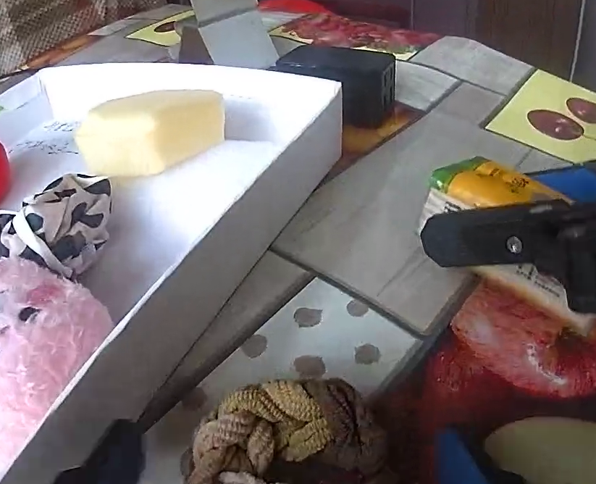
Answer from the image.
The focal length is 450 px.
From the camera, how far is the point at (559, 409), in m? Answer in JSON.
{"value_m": 0.114}

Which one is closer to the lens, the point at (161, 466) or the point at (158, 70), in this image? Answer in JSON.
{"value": "point at (161, 466)"}

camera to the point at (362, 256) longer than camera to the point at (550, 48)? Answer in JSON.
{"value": false}

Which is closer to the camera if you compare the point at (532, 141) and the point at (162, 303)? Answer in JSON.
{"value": "point at (162, 303)"}

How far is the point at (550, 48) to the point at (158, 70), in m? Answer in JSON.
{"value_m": 0.383}

